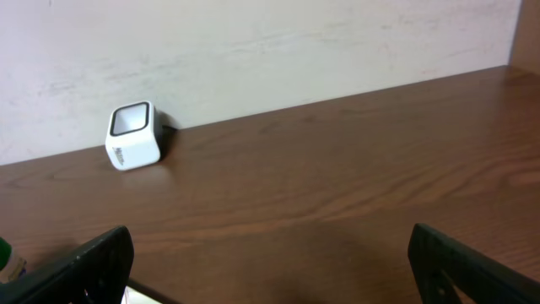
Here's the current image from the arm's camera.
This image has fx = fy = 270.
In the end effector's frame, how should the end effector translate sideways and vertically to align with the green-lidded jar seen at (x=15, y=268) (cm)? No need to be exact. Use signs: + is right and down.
-25, 15
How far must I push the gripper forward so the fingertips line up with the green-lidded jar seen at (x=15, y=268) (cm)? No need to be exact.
12
